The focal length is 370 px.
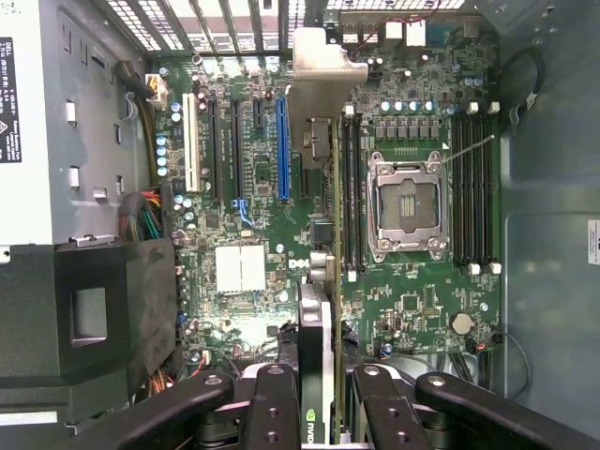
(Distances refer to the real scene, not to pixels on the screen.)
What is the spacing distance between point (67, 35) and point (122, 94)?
0.236 ft

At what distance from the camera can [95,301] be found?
0.693 feet

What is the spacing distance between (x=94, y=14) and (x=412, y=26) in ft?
0.804

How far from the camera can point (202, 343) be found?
344mm

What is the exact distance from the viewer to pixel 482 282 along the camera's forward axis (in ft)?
1.164

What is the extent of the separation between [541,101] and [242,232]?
0.897 ft

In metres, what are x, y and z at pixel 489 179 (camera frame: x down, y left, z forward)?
(-0.047, -0.181, 0.349)

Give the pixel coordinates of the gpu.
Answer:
[316,328]

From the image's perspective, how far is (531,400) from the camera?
1.035 feet

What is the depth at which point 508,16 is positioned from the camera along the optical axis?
0.278 metres

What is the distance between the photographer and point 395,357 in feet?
1.155

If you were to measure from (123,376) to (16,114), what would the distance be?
0.159 meters

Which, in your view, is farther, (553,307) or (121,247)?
(553,307)

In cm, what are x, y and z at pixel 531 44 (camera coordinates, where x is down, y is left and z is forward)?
(-15.1, -19.0, 29.9)

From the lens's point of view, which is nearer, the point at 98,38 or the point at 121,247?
the point at 121,247

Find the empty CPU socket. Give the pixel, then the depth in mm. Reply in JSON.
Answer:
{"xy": [407, 202], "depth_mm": 345}

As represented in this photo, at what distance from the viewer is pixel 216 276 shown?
34.2cm

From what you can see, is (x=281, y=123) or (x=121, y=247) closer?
(x=121, y=247)

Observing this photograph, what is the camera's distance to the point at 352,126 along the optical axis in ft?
1.114
